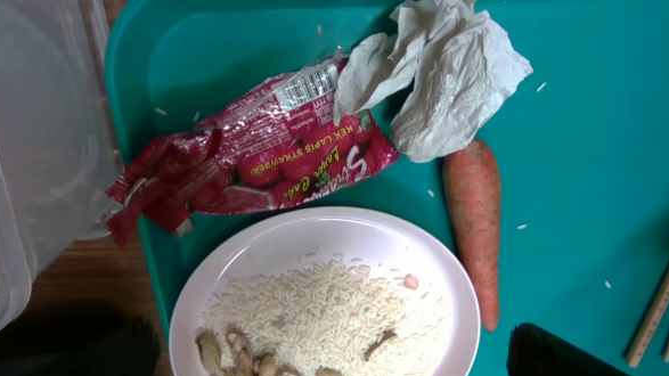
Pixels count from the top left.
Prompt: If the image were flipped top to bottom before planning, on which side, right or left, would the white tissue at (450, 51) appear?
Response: right

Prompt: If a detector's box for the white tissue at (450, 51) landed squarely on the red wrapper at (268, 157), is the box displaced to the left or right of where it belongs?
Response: left

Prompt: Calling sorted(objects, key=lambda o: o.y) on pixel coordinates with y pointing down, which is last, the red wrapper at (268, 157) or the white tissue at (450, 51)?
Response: the red wrapper

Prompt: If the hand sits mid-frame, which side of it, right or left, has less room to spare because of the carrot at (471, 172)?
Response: right

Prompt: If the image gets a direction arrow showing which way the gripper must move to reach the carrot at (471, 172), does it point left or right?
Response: right

